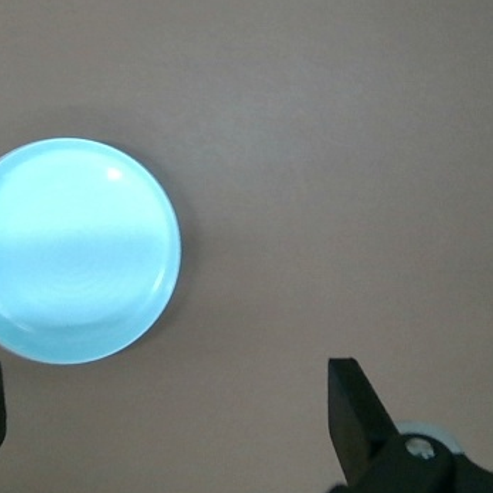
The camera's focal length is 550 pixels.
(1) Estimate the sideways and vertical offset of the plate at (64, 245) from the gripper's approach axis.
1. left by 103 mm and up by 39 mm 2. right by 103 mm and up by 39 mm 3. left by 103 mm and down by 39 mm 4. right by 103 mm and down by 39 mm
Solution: 3
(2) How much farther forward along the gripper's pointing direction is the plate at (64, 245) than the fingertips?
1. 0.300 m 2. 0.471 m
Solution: 1
